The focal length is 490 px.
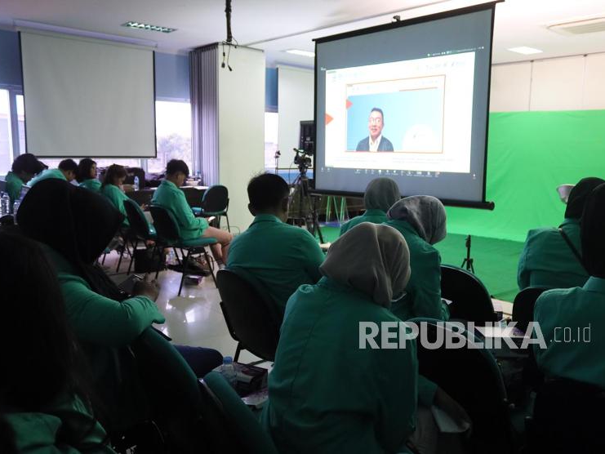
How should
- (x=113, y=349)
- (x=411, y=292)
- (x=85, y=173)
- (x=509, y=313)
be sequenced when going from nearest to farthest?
(x=113, y=349) → (x=411, y=292) → (x=509, y=313) → (x=85, y=173)

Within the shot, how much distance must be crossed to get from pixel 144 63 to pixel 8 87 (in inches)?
77.4

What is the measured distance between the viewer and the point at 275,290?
7.68 ft

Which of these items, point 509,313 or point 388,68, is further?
point 388,68

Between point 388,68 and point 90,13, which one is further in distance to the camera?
point 90,13

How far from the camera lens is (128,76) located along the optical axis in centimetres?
773

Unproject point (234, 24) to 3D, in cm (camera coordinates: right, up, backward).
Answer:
(-94, 280, -676)

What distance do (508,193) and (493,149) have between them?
33.5 inches

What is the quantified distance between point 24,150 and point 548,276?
7501 millimetres

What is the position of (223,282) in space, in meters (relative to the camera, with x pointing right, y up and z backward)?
(-0.37, -0.26, -2.30)

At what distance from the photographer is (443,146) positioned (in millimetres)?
3588

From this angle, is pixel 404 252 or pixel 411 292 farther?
pixel 411 292

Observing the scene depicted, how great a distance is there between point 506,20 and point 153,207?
5158mm

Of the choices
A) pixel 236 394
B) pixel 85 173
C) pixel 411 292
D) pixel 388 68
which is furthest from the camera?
pixel 85 173

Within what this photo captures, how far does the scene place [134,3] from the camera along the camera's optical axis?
5746mm

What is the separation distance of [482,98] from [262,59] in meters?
5.83

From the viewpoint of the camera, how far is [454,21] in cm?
345

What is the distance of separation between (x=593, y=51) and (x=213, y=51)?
661 centimetres

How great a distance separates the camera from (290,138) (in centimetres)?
988

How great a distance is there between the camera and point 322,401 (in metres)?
1.17

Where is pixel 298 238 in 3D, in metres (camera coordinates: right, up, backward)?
(-0.02, -0.06, -2.33)

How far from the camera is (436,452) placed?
139 cm

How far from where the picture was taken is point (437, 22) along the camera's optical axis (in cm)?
354
